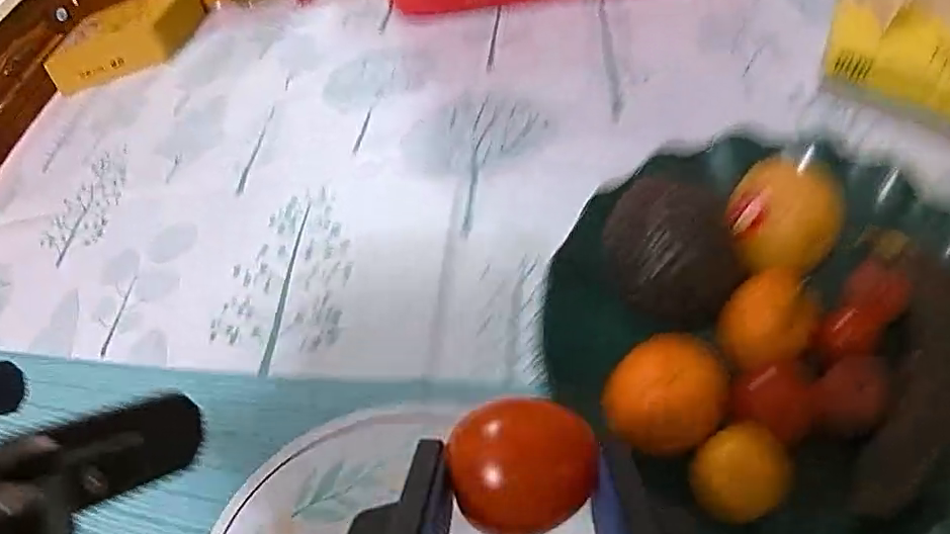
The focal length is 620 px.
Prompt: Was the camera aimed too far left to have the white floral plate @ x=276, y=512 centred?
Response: no

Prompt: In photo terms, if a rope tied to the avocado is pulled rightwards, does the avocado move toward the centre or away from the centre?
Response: away from the centre

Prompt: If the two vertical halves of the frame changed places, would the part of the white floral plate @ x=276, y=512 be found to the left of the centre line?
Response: no

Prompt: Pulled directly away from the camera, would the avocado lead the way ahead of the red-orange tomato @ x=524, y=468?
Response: yes

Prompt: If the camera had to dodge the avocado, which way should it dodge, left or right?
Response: left

